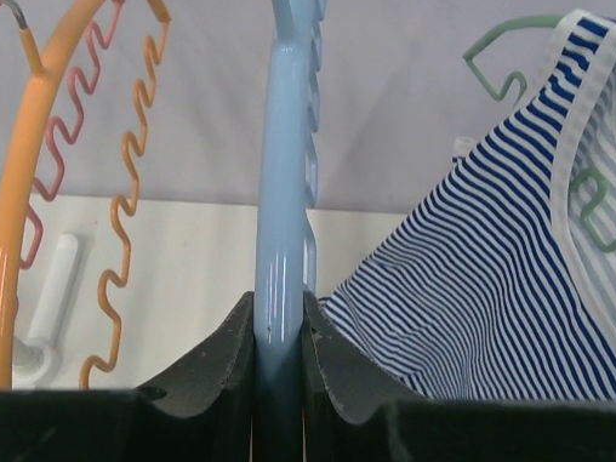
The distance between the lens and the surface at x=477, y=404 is 3.4 cm.
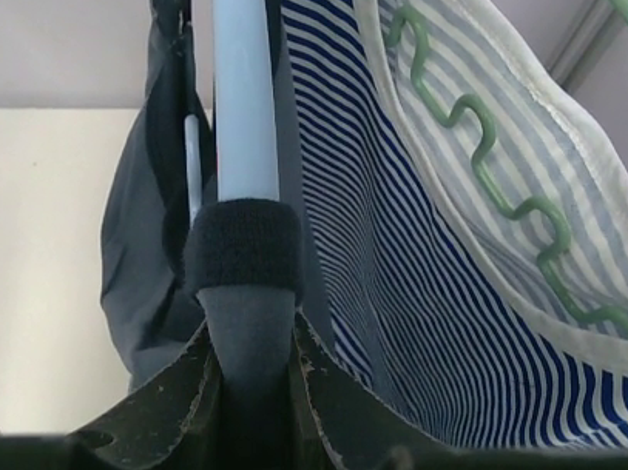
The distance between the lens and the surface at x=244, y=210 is 10.8 cm.
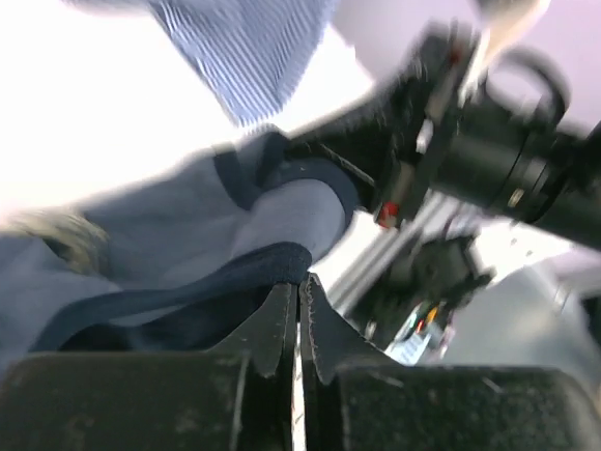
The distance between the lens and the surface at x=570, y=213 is 20.2 cm.
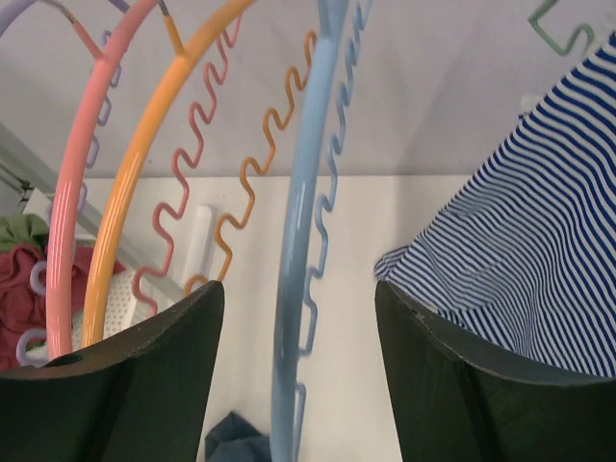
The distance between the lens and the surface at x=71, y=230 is 17.9 cm.
